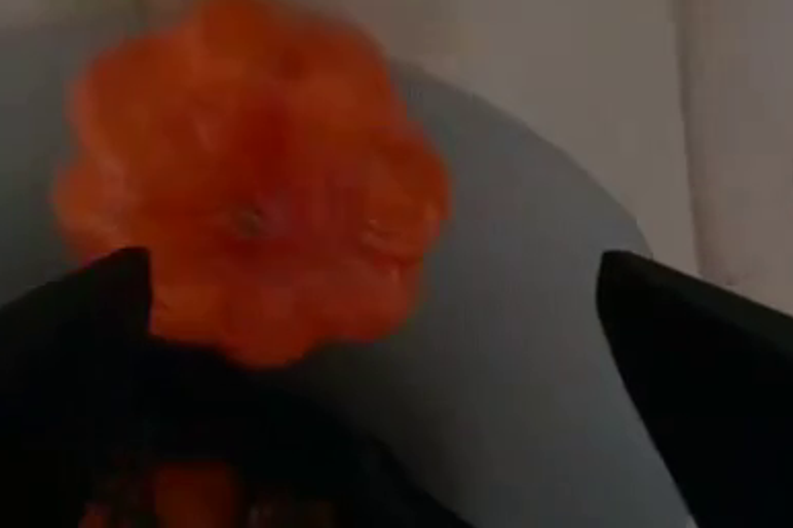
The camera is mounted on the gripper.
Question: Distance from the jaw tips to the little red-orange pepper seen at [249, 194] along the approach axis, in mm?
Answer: Close to 26mm.

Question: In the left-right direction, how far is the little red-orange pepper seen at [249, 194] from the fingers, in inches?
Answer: Estimate: 1.0in to the left.

